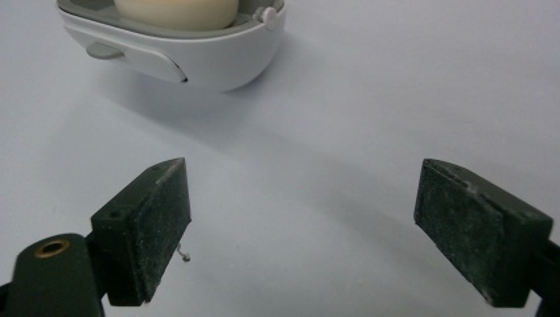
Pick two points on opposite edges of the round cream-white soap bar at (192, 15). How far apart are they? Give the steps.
Real span ≈ 6.1 cm
Opposite edges: (122, 15), (235, 15)
Apparent span = 235 - 122 = 113 px
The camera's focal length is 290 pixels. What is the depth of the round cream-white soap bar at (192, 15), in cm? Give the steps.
Distance from the camera = focal length × real span / apparent span = 290 × 6.1 / 113 = 15.7 cm
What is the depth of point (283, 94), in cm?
17.5
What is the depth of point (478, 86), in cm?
14.9
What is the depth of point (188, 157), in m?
0.174
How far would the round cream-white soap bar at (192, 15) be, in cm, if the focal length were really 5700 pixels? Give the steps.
Distance from the camera = focal length × real span / apparent span = 5700 × 6.1 / 113 = 307.7 cm
